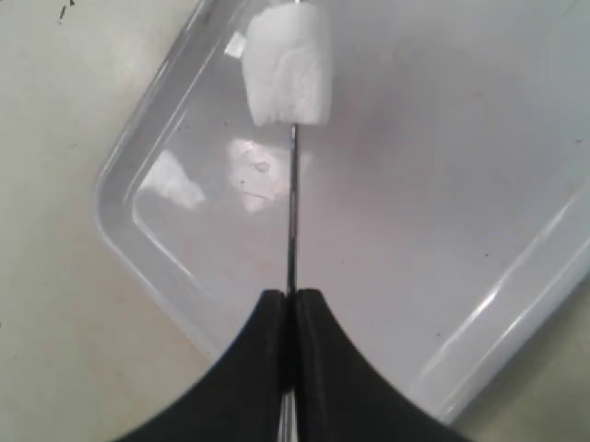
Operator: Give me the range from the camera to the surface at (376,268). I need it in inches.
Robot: Its depth is about 7.4 in.
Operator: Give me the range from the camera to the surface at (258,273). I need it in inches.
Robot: Its depth is about 8.2 in.
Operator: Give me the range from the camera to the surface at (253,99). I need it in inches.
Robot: Its depth is about 4.1 in.
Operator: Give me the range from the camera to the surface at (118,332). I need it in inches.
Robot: Its depth is about 9.6 in.
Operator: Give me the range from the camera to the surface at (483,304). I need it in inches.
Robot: Its depth is about 6.7 in.
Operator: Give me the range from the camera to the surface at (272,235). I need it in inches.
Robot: Its depth is about 8.2 in.
